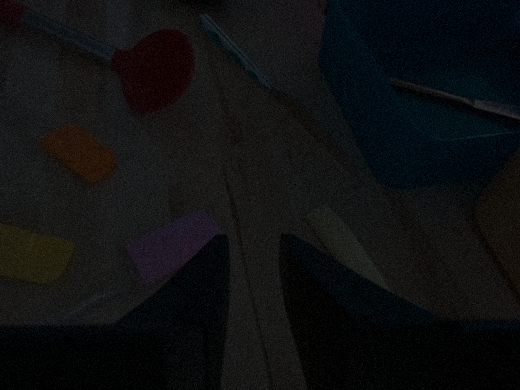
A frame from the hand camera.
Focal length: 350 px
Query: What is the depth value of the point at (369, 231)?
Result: 261 millimetres
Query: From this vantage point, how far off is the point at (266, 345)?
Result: 207 millimetres
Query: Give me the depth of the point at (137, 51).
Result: 293 millimetres
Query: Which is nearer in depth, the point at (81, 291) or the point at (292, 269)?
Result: The point at (292, 269)
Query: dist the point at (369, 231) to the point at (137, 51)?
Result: 238 millimetres
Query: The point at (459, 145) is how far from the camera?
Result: 238 millimetres
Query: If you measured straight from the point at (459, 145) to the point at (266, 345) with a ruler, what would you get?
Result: 175 millimetres
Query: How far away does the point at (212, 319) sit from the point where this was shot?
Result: 64 millimetres
